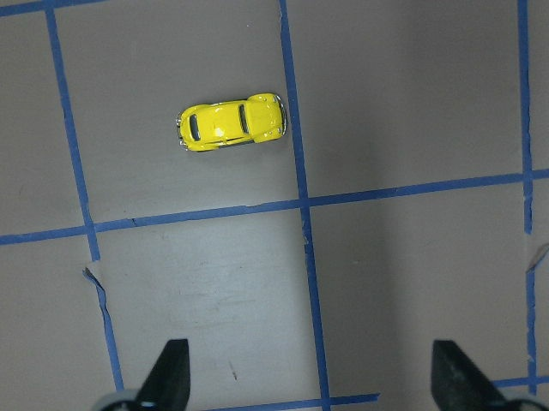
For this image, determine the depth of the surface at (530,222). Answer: 43.6 centimeters from the camera.
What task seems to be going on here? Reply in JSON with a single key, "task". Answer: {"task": "picking up or moving a toy car on a taped grid"}
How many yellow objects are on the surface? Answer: Just one
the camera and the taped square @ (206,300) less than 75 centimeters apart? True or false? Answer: true
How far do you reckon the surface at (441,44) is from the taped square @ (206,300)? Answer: It's about 37.7 centimeters.
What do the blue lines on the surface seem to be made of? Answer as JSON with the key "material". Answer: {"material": "tape"}
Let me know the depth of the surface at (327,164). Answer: I'd say 43.2 centimeters.
